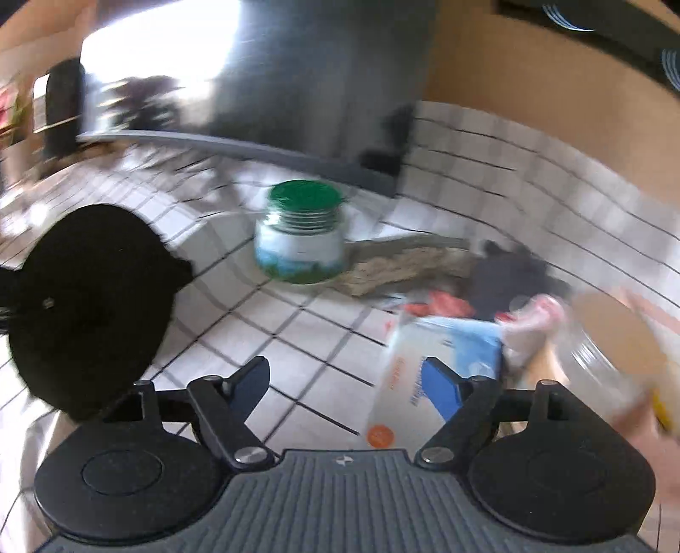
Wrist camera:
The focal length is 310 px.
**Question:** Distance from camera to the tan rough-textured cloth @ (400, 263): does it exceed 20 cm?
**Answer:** Yes.

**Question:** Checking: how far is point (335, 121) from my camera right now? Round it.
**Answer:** 24 cm.

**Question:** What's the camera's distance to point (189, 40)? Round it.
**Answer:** 26 cm.

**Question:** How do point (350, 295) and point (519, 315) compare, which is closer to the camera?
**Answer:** Point (519, 315).

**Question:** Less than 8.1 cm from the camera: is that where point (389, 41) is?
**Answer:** No.

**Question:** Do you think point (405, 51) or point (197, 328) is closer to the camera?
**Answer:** Point (405, 51).

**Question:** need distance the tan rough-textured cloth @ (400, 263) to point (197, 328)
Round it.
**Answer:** 19 cm.

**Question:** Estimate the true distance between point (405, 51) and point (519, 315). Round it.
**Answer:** 21 cm.

